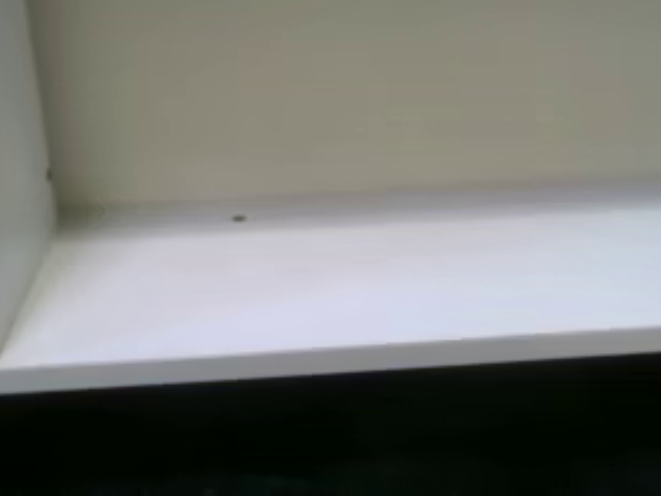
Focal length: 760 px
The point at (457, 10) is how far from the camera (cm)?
about 46.6 cm
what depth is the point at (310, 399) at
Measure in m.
about 0.443 m
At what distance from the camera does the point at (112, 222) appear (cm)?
about 45.1 cm
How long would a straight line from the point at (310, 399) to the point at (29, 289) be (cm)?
about 17.4 cm
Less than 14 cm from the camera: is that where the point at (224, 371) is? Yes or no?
no
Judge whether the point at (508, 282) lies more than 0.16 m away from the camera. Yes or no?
yes
